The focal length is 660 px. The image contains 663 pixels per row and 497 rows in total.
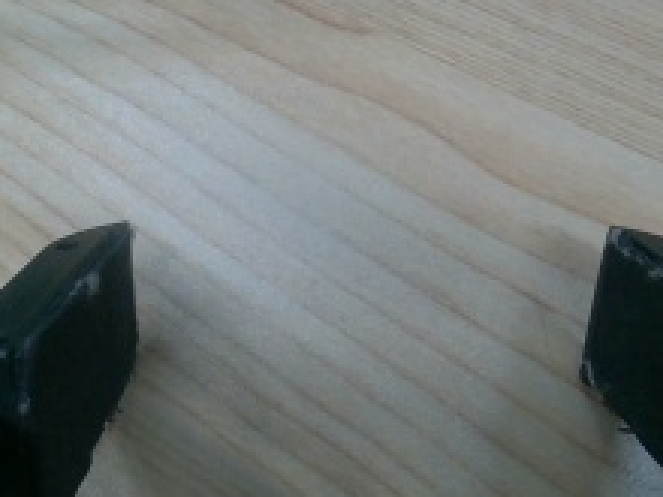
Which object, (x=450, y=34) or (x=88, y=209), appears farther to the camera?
(x=450, y=34)

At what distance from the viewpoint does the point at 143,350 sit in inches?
5.59

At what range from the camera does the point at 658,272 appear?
91mm

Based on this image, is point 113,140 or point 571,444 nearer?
point 571,444

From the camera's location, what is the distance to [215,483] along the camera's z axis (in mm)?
130

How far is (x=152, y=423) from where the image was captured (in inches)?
5.31

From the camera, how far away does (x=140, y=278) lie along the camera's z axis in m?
0.150

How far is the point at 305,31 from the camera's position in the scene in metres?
0.186

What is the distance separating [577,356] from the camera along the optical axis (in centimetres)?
14.5

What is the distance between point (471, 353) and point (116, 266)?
8.2 centimetres

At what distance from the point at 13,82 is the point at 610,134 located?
6.31 inches

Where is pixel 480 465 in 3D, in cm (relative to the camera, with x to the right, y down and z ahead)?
(3.0, 4.4, 13.4)

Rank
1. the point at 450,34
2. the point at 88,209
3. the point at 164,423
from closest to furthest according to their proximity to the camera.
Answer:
the point at 164,423 < the point at 88,209 < the point at 450,34

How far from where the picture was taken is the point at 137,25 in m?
0.185

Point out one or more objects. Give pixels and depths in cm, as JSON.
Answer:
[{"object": "worktop", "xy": [336, 106], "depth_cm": 17.4}]

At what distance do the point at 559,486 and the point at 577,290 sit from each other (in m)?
0.044

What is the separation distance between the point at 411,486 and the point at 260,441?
3.2 cm

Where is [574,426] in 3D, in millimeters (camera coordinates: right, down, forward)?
(50, 37, 139)
